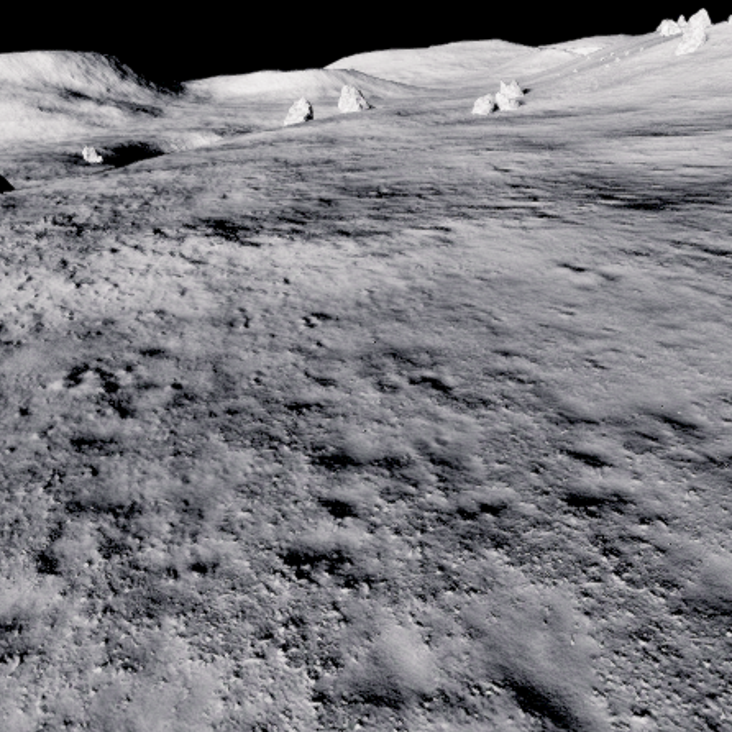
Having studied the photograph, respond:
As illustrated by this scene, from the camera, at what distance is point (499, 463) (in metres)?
8.36

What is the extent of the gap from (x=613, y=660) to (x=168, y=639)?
5.11 m

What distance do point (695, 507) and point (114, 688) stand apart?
7638 mm

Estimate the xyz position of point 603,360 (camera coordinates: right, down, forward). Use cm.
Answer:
(516, -12, 1095)

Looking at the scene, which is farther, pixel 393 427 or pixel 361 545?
pixel 393 427

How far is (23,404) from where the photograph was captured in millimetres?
12421

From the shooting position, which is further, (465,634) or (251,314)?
(251,314)

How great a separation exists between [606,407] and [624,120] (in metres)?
52.3

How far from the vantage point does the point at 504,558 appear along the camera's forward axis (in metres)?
6.63

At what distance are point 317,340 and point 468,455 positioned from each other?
620 cm

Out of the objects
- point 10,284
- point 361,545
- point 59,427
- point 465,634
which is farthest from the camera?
point 10,284

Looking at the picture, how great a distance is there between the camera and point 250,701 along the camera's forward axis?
5.49 m

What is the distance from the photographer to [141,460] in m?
9.84

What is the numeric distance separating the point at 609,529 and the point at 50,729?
689 centimetres

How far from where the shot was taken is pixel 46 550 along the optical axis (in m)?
8.05

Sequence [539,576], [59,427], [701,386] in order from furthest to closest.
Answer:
[59,427], [701,386], [539,576]

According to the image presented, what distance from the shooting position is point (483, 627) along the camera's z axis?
579 centimetres

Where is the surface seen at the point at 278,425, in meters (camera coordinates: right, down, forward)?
(-1.65, 1.18, 10.27)

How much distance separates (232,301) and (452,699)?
14133 mm

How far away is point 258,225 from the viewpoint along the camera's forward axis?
27.0m

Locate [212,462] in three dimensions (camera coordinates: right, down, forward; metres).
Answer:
(-2.66, 1.72, 9.49)

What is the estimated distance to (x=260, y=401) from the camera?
1122 cm

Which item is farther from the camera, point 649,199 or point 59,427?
point 649,199
